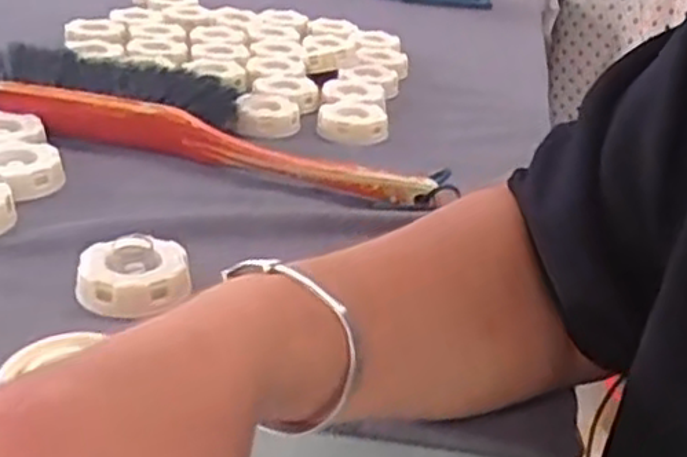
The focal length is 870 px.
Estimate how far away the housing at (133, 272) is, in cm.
51.8
